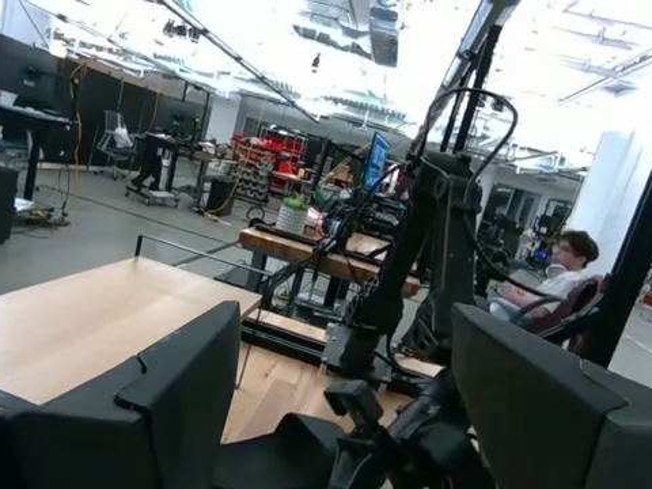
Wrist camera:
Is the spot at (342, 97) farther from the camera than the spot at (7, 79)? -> yep
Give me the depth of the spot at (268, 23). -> 15.8 ft
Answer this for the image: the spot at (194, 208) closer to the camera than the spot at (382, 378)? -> nope
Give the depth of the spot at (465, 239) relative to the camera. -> 2.0 ft
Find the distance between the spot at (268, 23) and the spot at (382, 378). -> 16.1 ft
